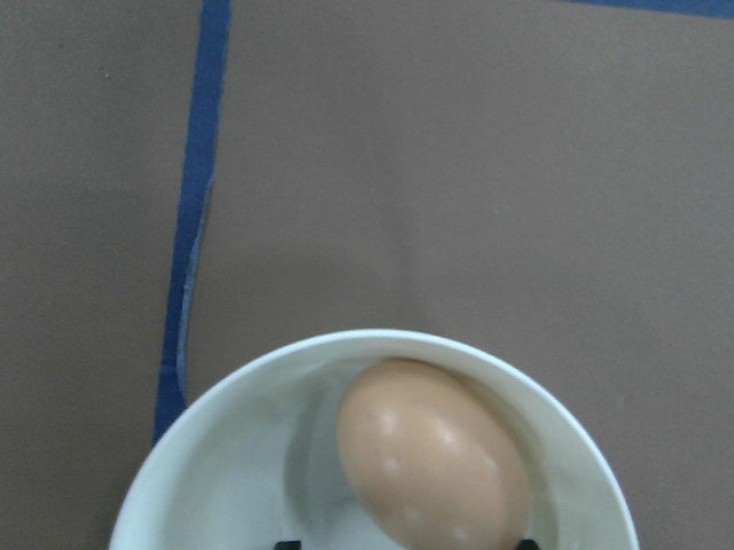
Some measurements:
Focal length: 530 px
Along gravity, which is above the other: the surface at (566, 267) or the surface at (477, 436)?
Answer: the surface at (477, 436)
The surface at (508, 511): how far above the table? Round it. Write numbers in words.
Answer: three centimetres
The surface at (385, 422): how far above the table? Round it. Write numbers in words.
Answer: three centimetres
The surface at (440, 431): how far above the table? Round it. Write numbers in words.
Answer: four centimetres
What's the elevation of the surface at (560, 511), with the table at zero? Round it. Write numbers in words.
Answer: two centimetres
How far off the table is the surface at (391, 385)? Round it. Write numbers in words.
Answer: three centimetres
